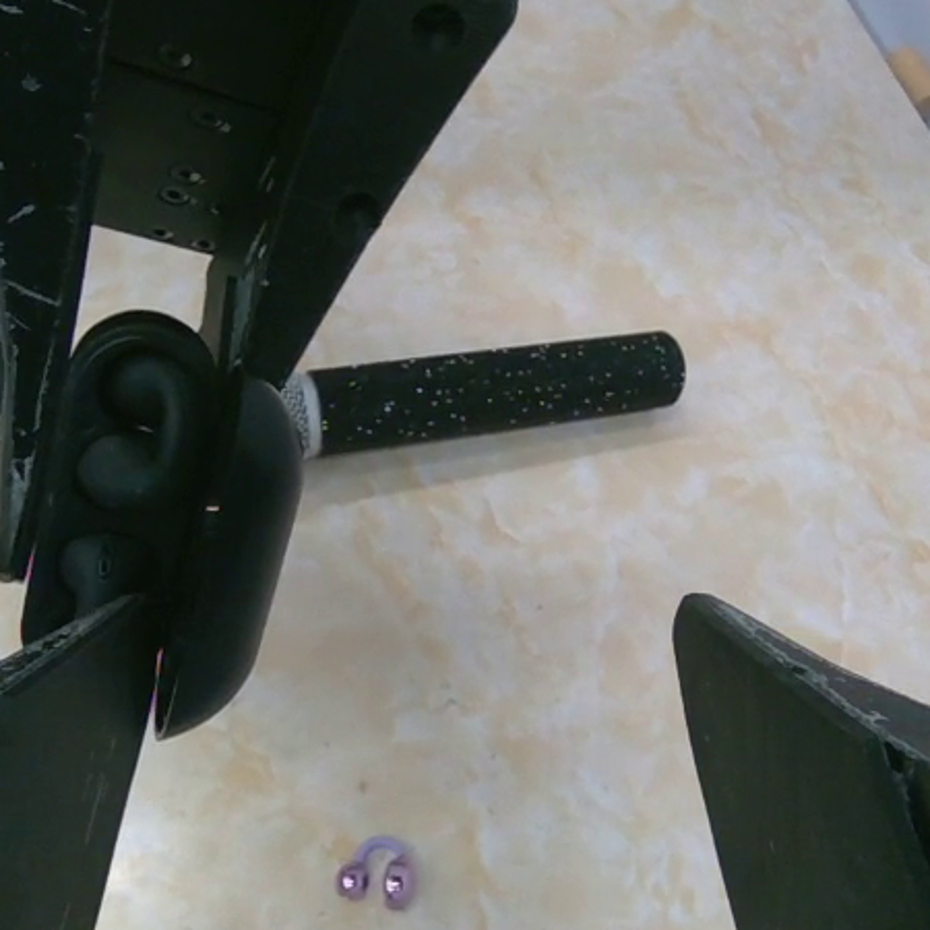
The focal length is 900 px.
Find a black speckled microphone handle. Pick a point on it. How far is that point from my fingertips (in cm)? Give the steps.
Where the fingertips would meet: at (414, 619), depth ≈ 14.9 cm
Black speckled microphone handle: at (381, 406), depth ≈ 39.6 cm
Ahead = object depth − fingertip depth = 39.6 − 14.9 = 24.7 cm
Right of the fingertips ≈ -2.1 cm
Down from the fingertips ≈ -6.0 cm
Distance = √(ahead² + right² + down²) = √(24.7² + (-2.1)² + (-6.0)²) = 25.5 cm
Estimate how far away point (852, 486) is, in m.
0.470
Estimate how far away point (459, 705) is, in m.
0.379
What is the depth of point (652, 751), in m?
0.386
